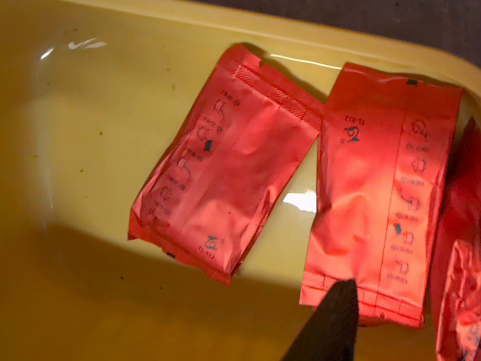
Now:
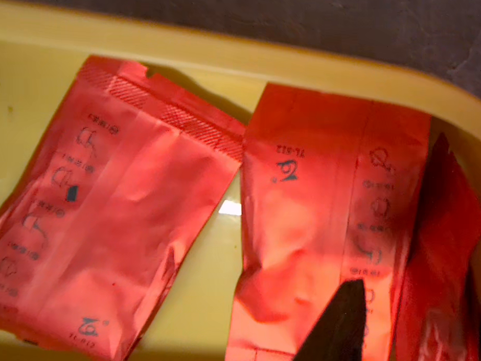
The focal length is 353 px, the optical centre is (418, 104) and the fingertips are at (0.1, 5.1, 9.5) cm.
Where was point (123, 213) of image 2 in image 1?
[238, 162]
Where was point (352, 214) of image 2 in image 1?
[397, 170]
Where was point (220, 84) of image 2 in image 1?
[307, 73]
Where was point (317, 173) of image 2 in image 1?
[373, 137]
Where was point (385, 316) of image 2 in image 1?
[421, 256]
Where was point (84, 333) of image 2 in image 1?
[208, 247]
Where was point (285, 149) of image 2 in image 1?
[351, 118]
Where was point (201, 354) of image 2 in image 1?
[281, 284]
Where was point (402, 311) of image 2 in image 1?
[436, 251]
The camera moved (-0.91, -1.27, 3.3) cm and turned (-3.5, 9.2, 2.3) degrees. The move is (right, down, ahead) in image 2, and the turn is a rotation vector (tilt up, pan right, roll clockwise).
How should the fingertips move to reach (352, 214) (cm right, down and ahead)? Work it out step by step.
Same point in image 1: (397, 170)
Lens distortion: small
Corrected for the turn = (397, 170) rotated by (3.5, -9.2, -2.3) degrees = (342, 151)
Disparity in y = 151 − 214 = -63 px
Pixels from centre = 151 − 104 = 47 px
Depth = (focal length × move down − pixels from centre × move ahead) / disparity = (353 × (-1.27) − 47 × 3.3) / (-63) = (-448.31 − 155.1) / (-63) = -603.41 / (-63) = 9.6 cm
Right of the camera ≈ -1.8 cm
Down from the camera ≈ 2.8 cm
Offset = (right, down, depth) − fingertips = (-1.8, 2.8, 9.6) − (0.1, 5.1, 9.5) = (-1.9, -2.3, 0.1) cm
Is that point where the fingertips would close? no
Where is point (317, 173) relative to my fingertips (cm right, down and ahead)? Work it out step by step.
Same point in image 1: (373, 137)
Lens distortion: small
Corrected for the turn = (373, 137) rotated by (3.5, -9.2, -2.3) degrees = (315, 119)
Disparity in y = 119 − 173 = -54 px
Pixels from centre = 119 − 104 = 15 px
Depth = (focal length × move down − pixels from centre × move ahead) / disparity = (353 × (-1.27) − 15 × 3.3) / (-54) = (-448.31 − 49.5) / (-54) = -497.81 / (-54) = 9.2 cm
Right of the camera = (x − centre x) × depth / focal length = (317 − 418) × 9.2 / 353 = -2.6 cm
Down from the camera = (y − centre y) × depth / focal length = (173 − 104) × 9.2 / 353 = 1.8 cm
Offset = (right, down, depth) − fingertips = (-2.6, 1.8, 9.2) − (0.1, 5.1, 9.5) = (-2.7, -3.3, -0.3) cm
Is that point where the fingertips would close? no
